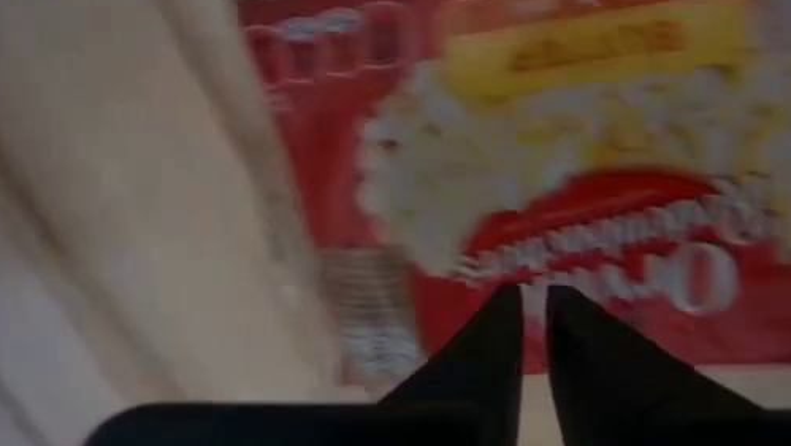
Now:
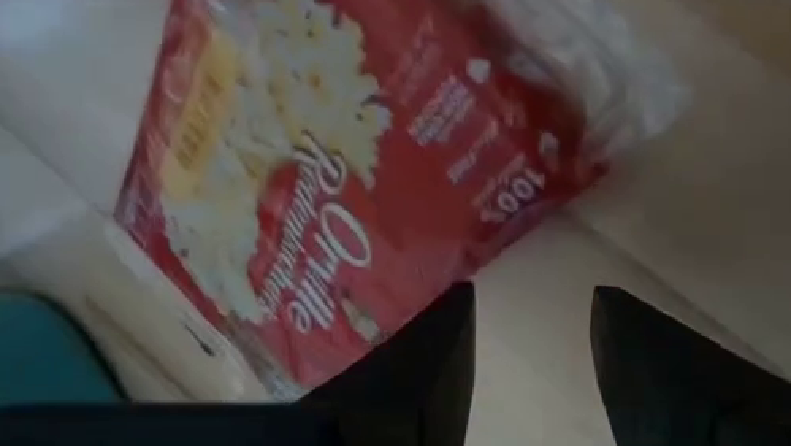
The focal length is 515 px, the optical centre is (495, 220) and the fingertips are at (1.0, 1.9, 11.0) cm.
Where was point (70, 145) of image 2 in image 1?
out of view
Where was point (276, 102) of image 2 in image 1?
[755, 126]
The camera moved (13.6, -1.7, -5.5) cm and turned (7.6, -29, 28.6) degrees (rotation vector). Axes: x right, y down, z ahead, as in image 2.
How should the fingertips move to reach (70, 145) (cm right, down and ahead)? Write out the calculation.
In image 1: out of view, so can't triangulate
Estimated depth ≈ 20.4 cm
Right of the camera ≈ -17.1 cm
Down from the camera ≈ -3.0 cm
From the fingertips = (right, down, depth) - fingertips = (-17.1, -3.0, 20.4) - (1.0, 1.9, 11.0) = (-18.1, -4.9, 9.4) cm
Would closing now pinch that exact spot? no
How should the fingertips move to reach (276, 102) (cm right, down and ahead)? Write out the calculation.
In image 1: (755, 126)
Lens distortion: small
Without the rotation = (755, 126) rotated by (-7.6, 29, -28.6) degrees = (1088, -80)
Disparity in x = 1088 - 276 = 812 px
Pixels from centre = 1088 - 495 = 593 px
Depth = (focal length × move right - pixels from centre × move ahead) / disparity = (515 × 13.6 - 593 × (-5.5)) / 812 = (7004 - (-3261.5)) / 812 = 10265.5 / 812 = 12.6 cm
Right of the camera = (x - centre x) × depth / focal length = (276 - 495) × 12.6 / 515 = -5.4 cm
Down from the camera = (y - centre y) × depth / focal length = (102 - 220) × 12.6 / 515 = -2.9 cm
From the fingertips = (right, down, depth) - fingertips = (-5.4, -2.9, 12.6) - (1.0, 1.9, 11.0) = (-6.4, -4.8, 1.6) cm
Would closing now pinch that exact spot? no
